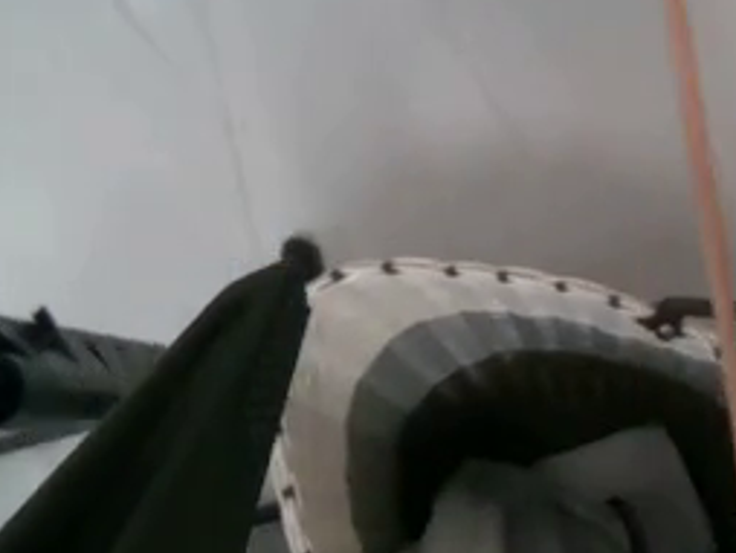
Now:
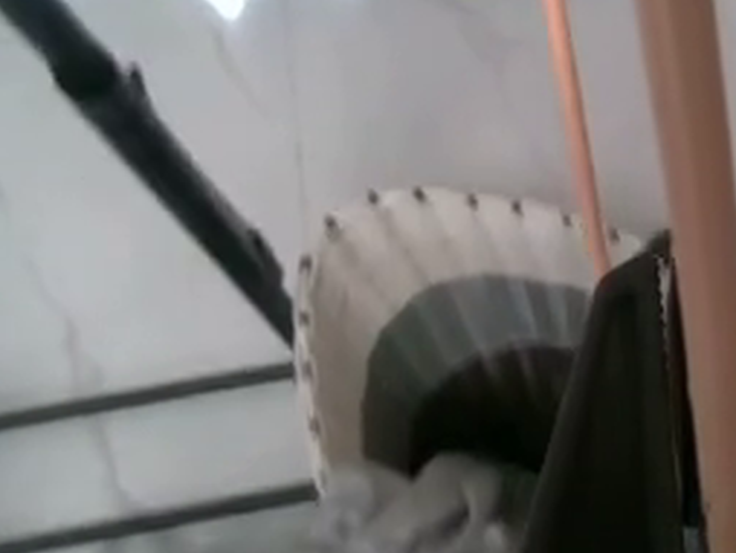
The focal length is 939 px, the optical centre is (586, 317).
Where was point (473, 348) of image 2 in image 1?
[453, 363]
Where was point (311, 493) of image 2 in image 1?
hidden
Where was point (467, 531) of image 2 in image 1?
out of view
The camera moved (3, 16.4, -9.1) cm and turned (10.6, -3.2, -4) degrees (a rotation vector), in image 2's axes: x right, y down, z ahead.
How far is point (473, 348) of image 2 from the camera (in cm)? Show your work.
Match in image 1: (453, 363)
Lens distortion: small
With the camera's turn undone = (453, 363) rotated by (-10.6, 3.2, 4) degrees = (494, 532)
Shift in y = 532 - 348 = 184 px
Pixels from centre = 532 - 317 = 215 px
Depth = (focal length × move down - pixels from centre × move ahead) / shift = (939 × 16.4 - 215 × (-9.1)) / 184 = (15399.6 - (-1956.5)) / 184 = 17356.1 / 184 = 94.3 cm
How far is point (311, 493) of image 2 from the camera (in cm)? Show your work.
Match in image 1: hidden, so can't triangulate
Depth by eye ≈ 106.5 cm
